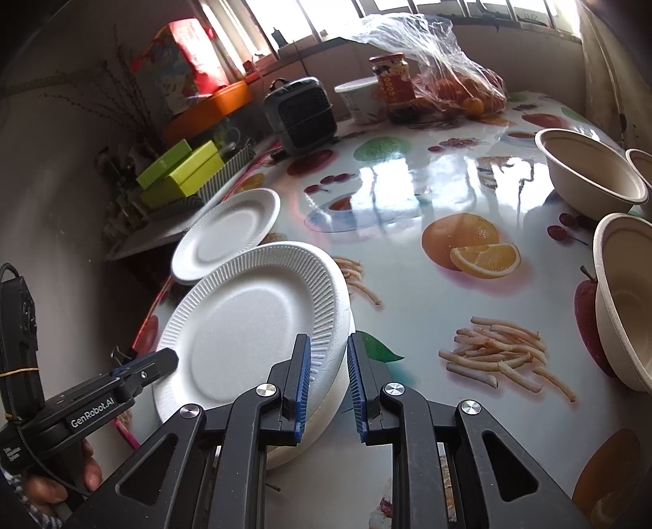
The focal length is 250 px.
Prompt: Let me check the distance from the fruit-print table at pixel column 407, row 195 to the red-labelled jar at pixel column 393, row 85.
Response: ~26.1cm

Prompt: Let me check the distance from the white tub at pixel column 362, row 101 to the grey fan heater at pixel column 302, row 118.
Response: ~12.8cm

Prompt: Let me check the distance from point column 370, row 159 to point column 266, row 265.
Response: ~21.9cm

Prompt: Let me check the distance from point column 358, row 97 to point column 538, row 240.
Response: ~40.9cm

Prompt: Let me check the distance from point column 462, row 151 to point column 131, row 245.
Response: ~90.4cm

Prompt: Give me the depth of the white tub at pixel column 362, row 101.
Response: ~39.3cm

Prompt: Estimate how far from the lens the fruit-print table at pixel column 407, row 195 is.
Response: ~23.4cm

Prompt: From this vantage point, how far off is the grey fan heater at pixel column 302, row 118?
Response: ~37.2cm

